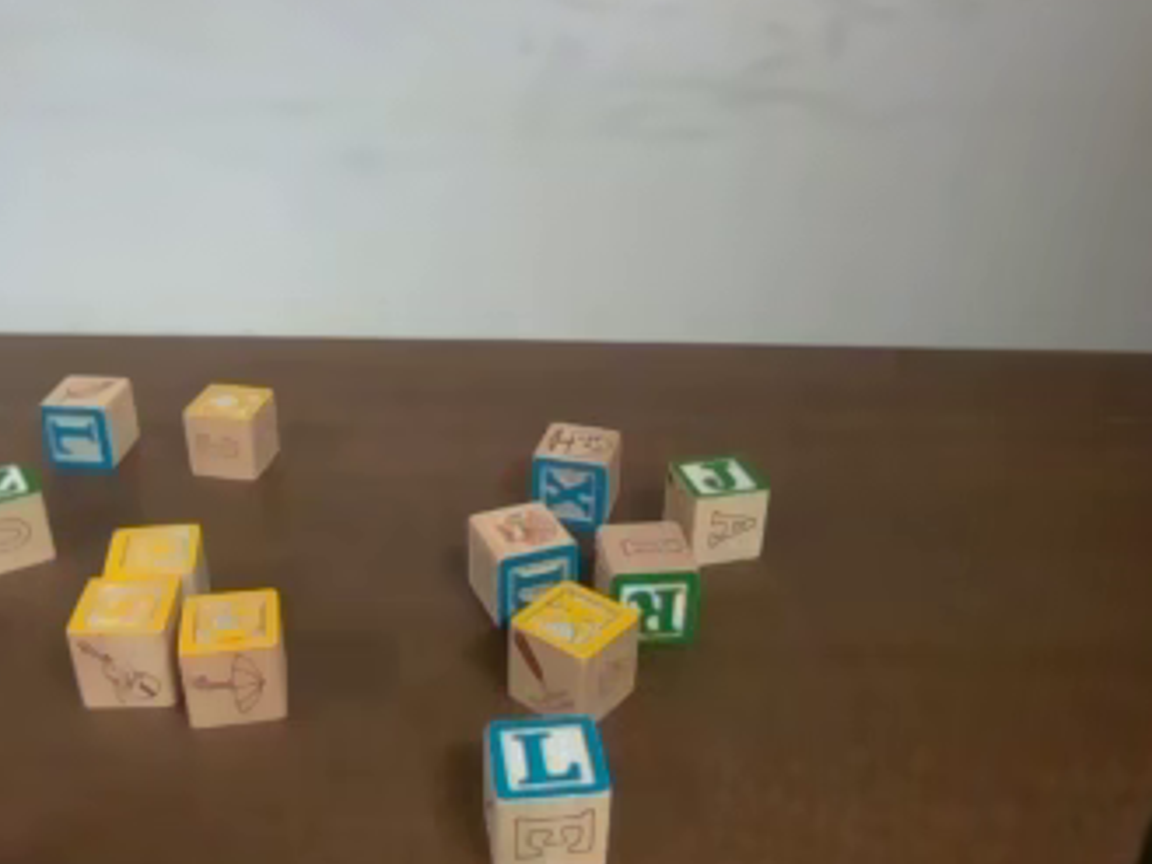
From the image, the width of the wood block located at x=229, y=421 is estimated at 0.037 m.
